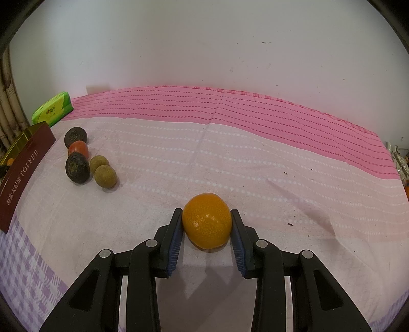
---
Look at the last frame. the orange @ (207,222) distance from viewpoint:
9.9 centimeters.
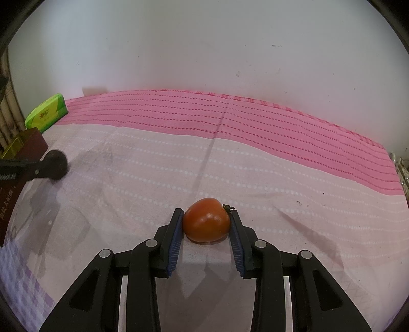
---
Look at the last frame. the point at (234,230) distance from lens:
9.4 centimeters.
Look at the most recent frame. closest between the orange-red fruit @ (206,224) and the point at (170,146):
The orange-red fruit @ (206,224).
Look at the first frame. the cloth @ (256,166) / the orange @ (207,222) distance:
9.4 centimeters.
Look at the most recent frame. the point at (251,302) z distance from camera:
8.2 centimeters.
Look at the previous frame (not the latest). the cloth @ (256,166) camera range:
16.5 centimeters.
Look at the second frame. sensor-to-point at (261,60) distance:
21.9 centimeters.
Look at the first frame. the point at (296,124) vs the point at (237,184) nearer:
The point at (237,184).
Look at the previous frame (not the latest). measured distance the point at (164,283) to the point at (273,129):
23.0 centimeters.
